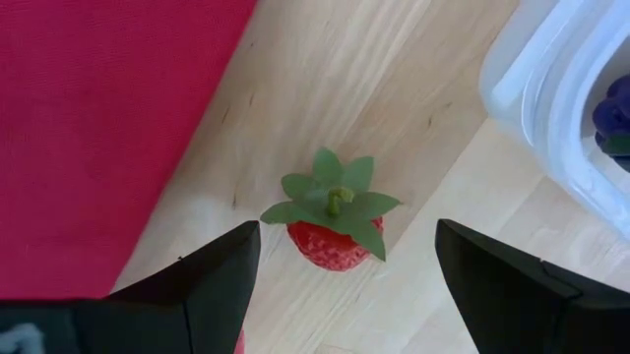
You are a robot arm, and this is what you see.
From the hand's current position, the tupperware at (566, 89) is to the right.
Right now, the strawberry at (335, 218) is 1.4 centimetres from the gripper tips.
